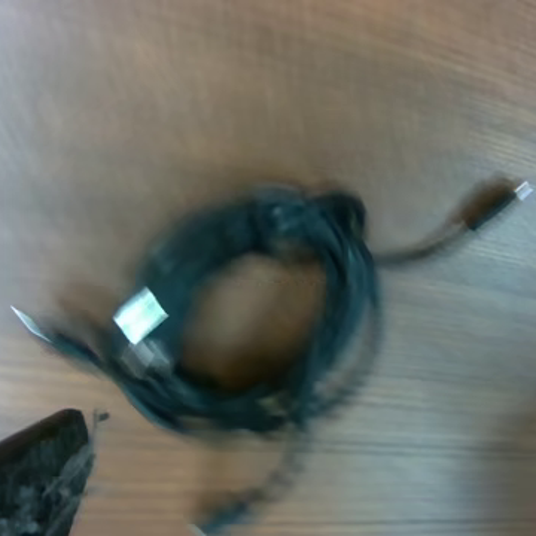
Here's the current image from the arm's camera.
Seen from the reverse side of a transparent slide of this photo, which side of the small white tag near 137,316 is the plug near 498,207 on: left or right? Left
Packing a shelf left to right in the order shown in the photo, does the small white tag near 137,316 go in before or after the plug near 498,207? Before
